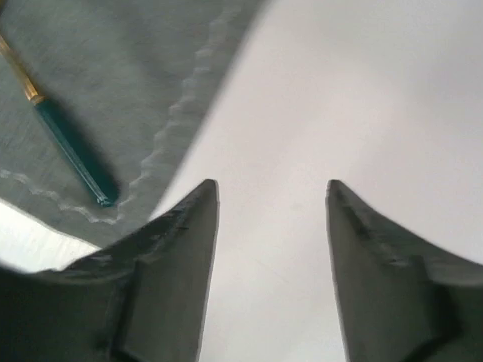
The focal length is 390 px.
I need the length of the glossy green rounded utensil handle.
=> 0.09 m
